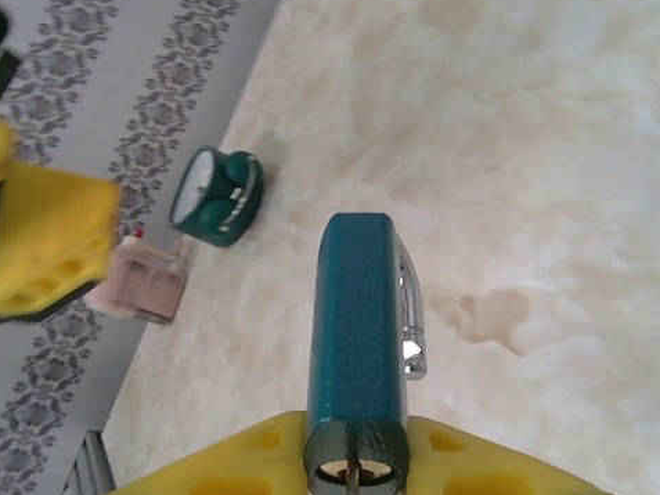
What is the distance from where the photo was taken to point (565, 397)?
0.641 ft

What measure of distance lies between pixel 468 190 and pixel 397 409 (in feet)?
0.747

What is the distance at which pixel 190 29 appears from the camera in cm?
73.0

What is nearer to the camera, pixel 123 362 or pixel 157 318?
pixel 157 318

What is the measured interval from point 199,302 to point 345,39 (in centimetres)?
28.8

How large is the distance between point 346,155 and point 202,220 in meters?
0.151

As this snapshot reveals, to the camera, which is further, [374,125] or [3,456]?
[3,456]

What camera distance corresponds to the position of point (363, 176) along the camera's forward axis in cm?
37.0

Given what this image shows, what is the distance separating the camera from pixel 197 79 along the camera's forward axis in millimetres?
741

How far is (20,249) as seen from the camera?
0.606 ft

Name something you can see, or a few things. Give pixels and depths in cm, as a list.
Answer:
- teal padlock (350,331): 7.2 cm

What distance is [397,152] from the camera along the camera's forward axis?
1.135ft

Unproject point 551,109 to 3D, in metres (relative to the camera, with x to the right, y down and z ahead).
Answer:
(0.103, -0.064, 0.250)

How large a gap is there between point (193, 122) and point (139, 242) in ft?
0.742

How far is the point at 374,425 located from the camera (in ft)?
0.207

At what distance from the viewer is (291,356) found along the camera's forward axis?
36.4cm

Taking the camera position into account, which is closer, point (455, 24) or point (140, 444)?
point (455, 24)

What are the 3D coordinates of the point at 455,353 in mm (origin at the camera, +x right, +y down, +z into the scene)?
(57, 48, 246)
